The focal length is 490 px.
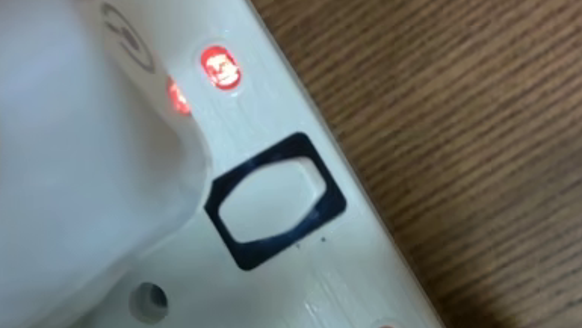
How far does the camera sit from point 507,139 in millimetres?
95

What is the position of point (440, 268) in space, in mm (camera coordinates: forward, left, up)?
(97, -30, -21)

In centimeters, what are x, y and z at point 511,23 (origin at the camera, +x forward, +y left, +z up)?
(9.4, -4.2, 2.6)

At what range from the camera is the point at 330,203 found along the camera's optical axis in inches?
3.18

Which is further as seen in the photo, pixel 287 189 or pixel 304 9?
pixel 304 9

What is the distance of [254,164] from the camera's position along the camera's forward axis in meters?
0.08

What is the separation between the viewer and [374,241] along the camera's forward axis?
0.265 ft

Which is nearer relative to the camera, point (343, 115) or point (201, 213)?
point (201, 213)

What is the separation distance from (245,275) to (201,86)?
32 mm

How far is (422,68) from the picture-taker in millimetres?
97

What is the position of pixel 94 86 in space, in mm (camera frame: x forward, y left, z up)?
(50, 20, 8)

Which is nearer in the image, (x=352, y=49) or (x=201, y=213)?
(x=201, y=213)

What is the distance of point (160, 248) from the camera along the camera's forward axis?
0.260ft

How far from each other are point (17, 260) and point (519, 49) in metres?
0.09

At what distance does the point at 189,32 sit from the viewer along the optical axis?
8.2 centimetres

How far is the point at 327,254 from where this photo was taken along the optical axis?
80 mm

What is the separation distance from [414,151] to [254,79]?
36 mm

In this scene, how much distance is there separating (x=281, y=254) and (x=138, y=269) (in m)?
0.02

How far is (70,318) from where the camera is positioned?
0.07 meters

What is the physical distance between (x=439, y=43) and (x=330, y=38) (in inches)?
0.83

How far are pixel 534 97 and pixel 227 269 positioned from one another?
0.07 meters
